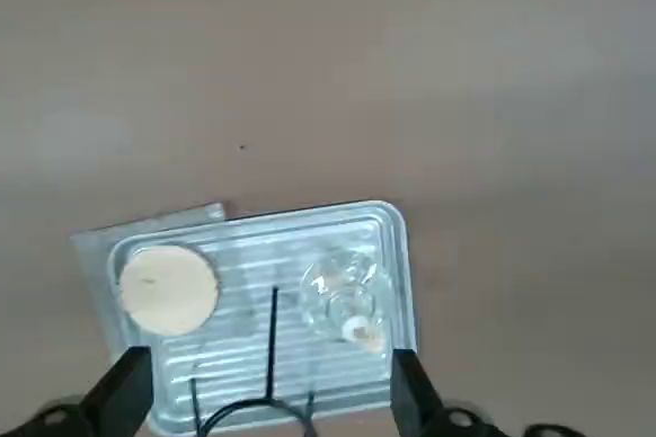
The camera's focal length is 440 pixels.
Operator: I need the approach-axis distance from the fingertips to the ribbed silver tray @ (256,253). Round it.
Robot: 23 centimeters
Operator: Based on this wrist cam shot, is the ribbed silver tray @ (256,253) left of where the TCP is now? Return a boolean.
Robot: true
